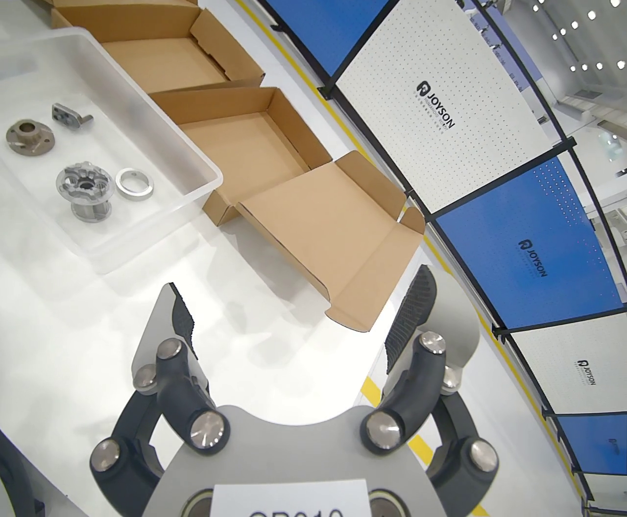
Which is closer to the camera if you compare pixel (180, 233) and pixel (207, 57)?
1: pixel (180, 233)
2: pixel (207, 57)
1: pixel (180, 233)
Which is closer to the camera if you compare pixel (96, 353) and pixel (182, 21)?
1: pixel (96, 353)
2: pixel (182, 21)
1: pixel (96, 353)
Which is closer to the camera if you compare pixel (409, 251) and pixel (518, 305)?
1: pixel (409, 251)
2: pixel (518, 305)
1: pixel (409, 251)
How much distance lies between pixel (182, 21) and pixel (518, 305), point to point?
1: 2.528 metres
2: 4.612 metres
1: 2.528 metres
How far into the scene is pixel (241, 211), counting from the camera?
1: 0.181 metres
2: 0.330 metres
2: 0.330 metres
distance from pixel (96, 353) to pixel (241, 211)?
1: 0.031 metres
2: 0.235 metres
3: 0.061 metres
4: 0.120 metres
2: 0.235 metres
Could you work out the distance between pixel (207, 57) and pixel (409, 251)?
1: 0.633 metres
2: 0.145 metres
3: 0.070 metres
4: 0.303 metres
1: 0.633 metres
